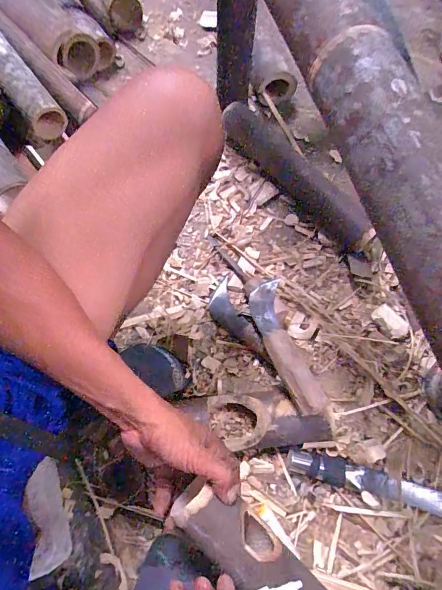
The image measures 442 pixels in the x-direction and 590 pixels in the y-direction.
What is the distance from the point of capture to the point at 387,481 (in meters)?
0.528

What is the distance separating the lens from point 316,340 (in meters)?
0.603

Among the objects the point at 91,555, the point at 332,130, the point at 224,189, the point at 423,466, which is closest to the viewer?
the point at 91,555

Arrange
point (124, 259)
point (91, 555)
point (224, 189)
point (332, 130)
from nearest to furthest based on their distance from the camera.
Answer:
point (124, 259), point (91, 555), point (332, 130), point (224, 189)

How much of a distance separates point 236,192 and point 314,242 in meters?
0.175

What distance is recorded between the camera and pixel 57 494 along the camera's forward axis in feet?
1.601

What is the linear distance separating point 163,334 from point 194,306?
0.072 meters

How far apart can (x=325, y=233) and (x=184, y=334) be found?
1.014ft

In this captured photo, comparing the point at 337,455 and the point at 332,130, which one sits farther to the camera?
the point at 332,130

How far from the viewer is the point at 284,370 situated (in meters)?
0.516

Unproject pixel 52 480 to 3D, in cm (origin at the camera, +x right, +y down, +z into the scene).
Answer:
(-22.9, 25.2, 48.5)

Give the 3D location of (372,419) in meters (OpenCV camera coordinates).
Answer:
(0.230, 0.189, 0.564)

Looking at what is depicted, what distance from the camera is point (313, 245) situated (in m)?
0.675

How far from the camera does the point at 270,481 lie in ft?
1.734

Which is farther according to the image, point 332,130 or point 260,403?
point 332,130

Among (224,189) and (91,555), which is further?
(224,189)

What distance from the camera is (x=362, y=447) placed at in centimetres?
54.5

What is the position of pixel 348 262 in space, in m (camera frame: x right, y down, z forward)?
(0.224, -0.056, 0.666)

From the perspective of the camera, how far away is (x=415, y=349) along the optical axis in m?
0.582

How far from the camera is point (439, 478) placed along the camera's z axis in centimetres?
53.5

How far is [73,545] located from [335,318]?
0.513 meters

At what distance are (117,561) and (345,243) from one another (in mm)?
610

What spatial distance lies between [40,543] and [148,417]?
0.256 meters
